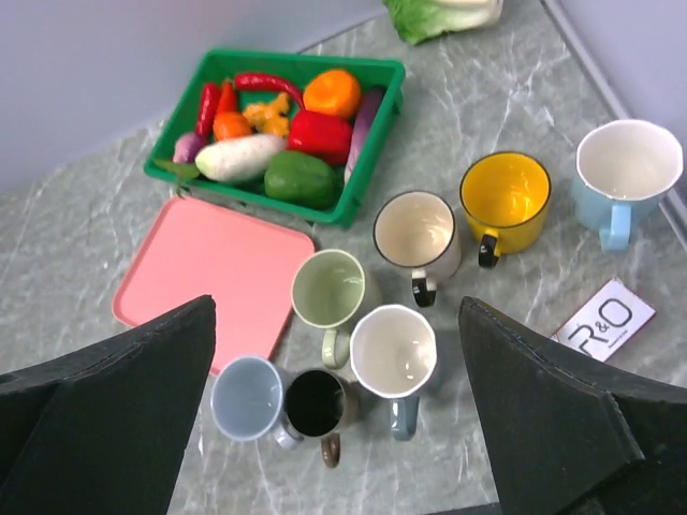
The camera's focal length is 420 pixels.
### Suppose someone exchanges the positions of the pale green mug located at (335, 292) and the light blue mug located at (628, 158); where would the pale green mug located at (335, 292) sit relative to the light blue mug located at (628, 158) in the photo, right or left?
right

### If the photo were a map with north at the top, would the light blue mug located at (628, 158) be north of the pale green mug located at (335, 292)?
yes

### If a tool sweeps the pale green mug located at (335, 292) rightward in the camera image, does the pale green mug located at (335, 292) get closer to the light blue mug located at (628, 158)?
yes

